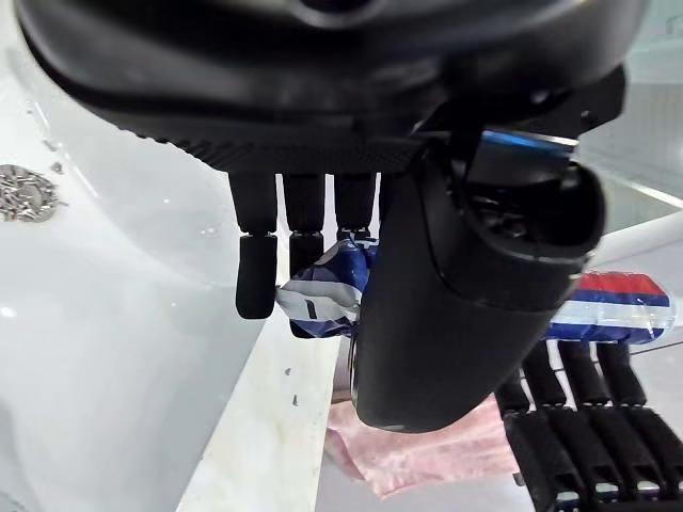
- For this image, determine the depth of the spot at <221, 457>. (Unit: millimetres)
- 266 mm
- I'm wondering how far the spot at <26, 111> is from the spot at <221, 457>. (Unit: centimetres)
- 38.2 cm
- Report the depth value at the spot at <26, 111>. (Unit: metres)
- 0.315 m
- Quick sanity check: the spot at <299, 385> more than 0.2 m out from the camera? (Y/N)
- Y
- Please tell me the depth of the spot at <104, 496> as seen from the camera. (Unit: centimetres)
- 22.2 cm
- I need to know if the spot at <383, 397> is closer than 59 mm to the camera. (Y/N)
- N
